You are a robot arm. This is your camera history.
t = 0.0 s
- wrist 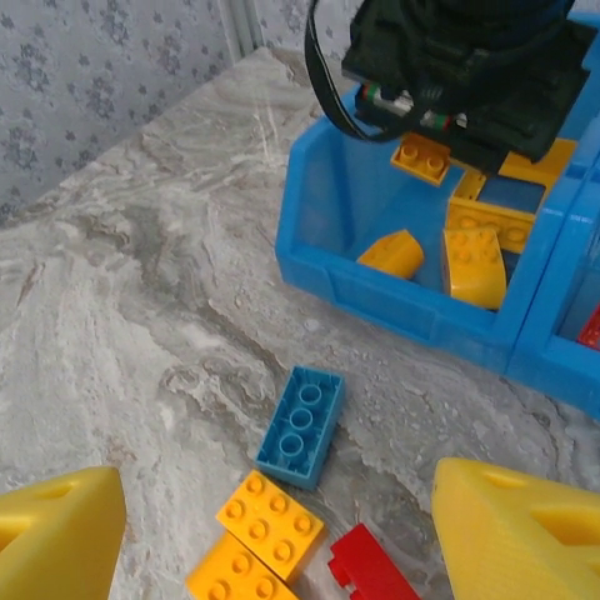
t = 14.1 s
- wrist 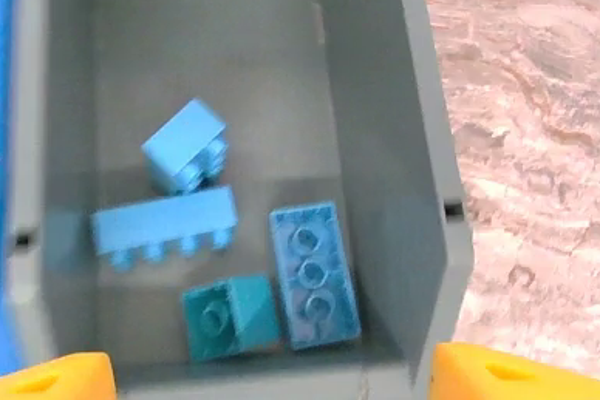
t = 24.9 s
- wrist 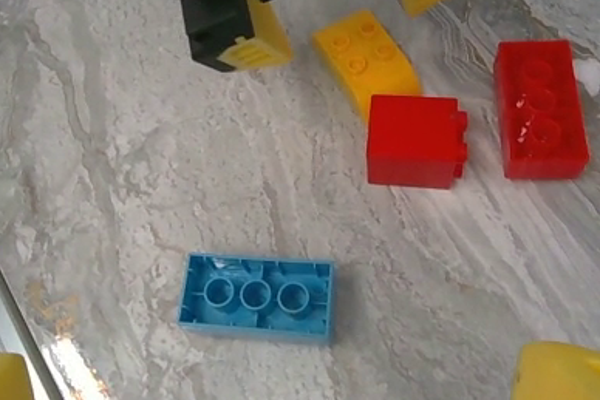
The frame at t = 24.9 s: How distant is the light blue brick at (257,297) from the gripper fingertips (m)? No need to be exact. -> I estimate 0.17 m.
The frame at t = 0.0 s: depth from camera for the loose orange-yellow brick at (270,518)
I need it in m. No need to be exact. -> The depth is 0.24 m.
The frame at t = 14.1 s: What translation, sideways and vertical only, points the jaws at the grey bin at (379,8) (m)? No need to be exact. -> 0.05 m to the right and 0.02 m up, roughly.
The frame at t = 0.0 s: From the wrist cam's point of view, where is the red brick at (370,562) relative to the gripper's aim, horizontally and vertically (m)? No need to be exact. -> Approximately 0.04 m to the right and 0.12 m down.
